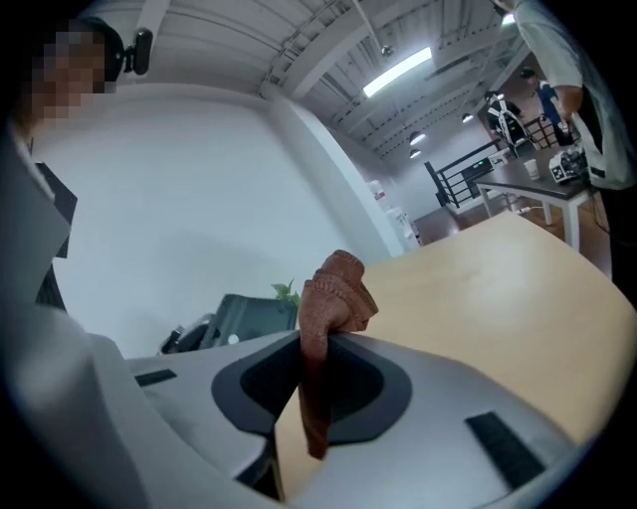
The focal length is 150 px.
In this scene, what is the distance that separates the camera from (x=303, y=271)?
0.872 m

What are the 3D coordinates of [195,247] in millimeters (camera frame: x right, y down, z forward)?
(-517, -31, 529)

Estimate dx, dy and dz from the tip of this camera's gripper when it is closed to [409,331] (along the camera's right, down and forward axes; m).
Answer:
(0.218, 0.127, 0.189)

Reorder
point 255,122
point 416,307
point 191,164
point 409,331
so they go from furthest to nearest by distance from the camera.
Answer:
point 255,122, point 191,164, point 416,307, point 409,331

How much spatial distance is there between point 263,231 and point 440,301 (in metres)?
0.814

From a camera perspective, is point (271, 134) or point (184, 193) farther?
point (271, 134)

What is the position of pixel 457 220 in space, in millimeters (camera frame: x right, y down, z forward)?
(2685, -662, 2259)

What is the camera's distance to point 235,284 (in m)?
0.594

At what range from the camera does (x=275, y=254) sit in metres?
0.785

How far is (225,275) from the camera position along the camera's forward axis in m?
0.578

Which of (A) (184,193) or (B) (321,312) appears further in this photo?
(A) (184,193)

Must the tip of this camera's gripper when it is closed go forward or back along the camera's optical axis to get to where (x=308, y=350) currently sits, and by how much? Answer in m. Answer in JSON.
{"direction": "back", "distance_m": 0.021}

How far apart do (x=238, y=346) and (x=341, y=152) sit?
1.861 meters

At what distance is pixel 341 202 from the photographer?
1291mm

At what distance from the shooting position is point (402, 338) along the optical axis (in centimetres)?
29.1

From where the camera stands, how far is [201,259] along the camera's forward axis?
532 mm

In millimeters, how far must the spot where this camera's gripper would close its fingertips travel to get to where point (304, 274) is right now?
770

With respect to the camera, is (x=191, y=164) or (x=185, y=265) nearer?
(x=185, y=265)

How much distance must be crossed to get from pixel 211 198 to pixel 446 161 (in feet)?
19.765

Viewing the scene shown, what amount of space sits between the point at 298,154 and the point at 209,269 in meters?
1.298

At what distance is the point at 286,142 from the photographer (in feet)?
4.189

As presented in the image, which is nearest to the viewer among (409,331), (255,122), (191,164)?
(409,331)

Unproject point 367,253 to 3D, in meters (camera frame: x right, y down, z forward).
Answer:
(0.455, -0.012, 1.348)

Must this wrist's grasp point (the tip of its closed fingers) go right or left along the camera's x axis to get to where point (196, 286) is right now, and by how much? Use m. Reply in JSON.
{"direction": "left", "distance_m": 0.468}

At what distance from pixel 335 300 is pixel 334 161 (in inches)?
54.46

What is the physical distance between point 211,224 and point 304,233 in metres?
0.560

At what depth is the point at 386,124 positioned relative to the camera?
3300 mm
